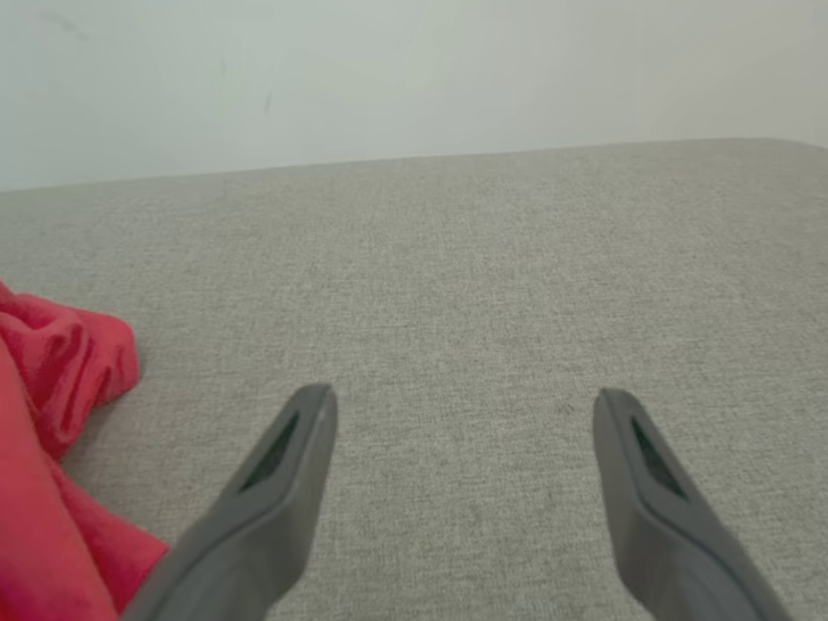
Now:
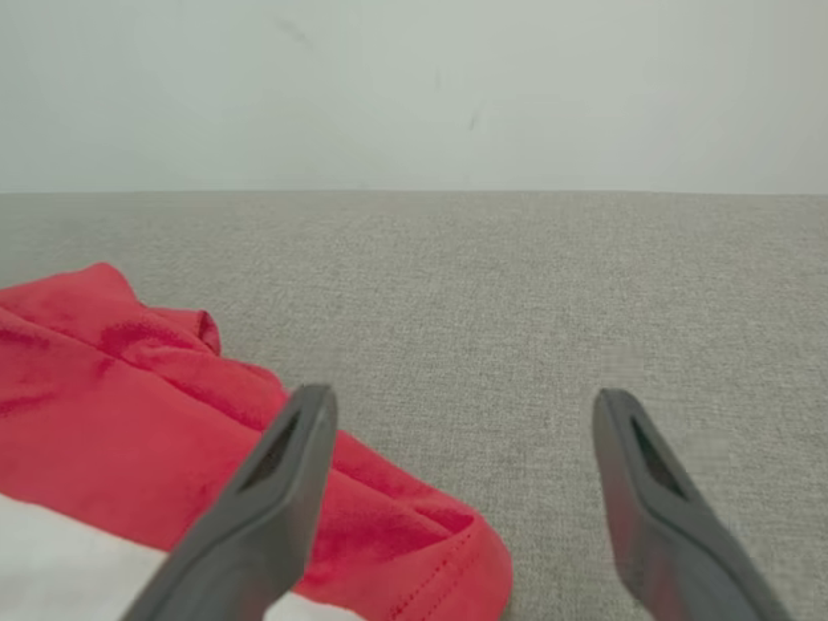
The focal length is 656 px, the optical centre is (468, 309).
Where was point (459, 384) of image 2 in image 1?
[203, 338]
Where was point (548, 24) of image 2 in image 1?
[325, 5]
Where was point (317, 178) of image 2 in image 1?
[112, 175]
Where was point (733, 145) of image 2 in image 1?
[515, 111]
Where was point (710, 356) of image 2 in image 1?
[439, 287]
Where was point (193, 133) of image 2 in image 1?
out of view
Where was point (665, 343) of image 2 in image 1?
[401, 280]
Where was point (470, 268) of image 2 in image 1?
[230, 237]
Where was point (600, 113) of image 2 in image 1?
[389, 89]
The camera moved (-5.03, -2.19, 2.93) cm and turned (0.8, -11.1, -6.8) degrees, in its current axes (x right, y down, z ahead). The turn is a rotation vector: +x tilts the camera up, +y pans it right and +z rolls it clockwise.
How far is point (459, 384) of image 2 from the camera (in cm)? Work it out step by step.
Match in image 1: (203, 338)
Lens distortion: small
Without the rotation = (203, 338) rotated by (-0.8, 11.1, 6.8) degrees = (339, 323)
Shift in x = 339 - 459 = -120 px
Pixels from centre = 339 - 468 = -129 px
Depth = (focal length * move right - pixels from centre * move ahead) / shift = (656 * (-5.03) - (-129) * 2.93) / (-120) = (-3299.68 - (-377.97)) / (-120) = -2921.71 / (-120) = 24.3 cm
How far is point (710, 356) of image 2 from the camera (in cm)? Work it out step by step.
Match in image 1: (439, 287)
Lens distortion: small
Without the rotation = (439, 287) rotated by (-0.8, 11.1, 6.8) degrees = (569, 300)
Shift in x = 569 - 710 = -141 px
Pixels from centre = 569 - 468 = 101 px
Depth = (focal length * move right - pixels from centre * move ahead) / shift = (656 * (-5.03) - 101 * 2.93) / (-141) = (-3299.68 - 295.93) / (-141) = -3595.61 / (-141) = 25.5 cm
